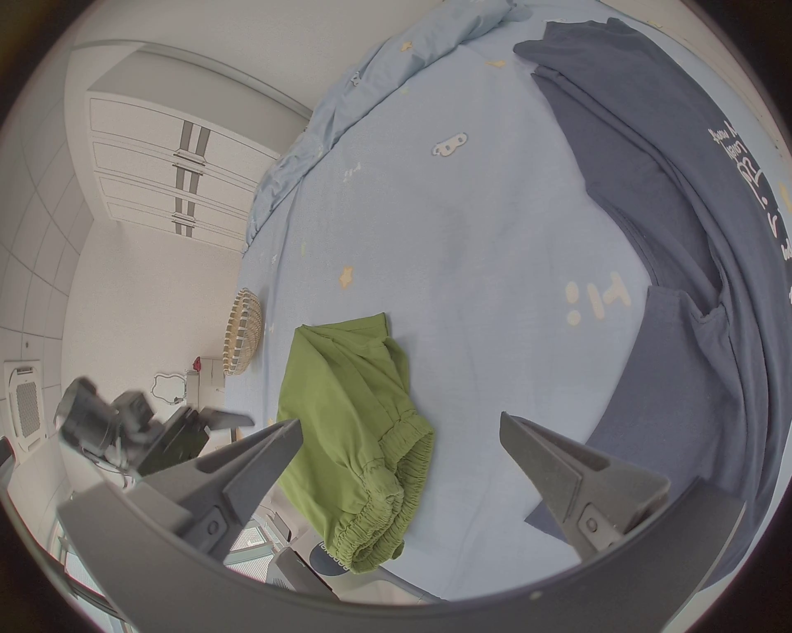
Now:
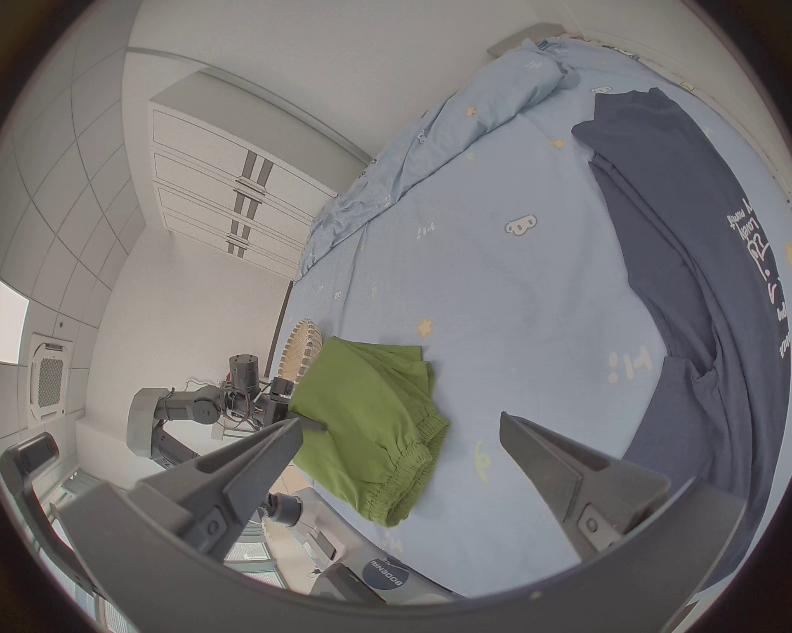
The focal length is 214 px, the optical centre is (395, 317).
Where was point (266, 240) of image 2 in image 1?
[211, 214]
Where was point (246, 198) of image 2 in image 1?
[187, 171]
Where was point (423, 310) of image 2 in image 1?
[345, 258]
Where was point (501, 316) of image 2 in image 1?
[424, 250]
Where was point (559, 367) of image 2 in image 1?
[497, 306]
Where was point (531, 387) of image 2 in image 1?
[462, 335]
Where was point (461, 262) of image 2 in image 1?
[383, 197]
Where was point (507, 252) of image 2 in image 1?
[433, 176]
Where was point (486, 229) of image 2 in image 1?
[411, 157]
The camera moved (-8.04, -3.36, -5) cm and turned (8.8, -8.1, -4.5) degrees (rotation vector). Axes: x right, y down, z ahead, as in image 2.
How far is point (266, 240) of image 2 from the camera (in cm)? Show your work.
In image 1: (211, 214)
Lens distortion: too large to triangulate
Depth ≈ 179.6 cm
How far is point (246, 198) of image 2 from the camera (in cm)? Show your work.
In image 1: (187, 171)
Lens distortion: too large to triangulate
Depth ≈ 130.0 cm
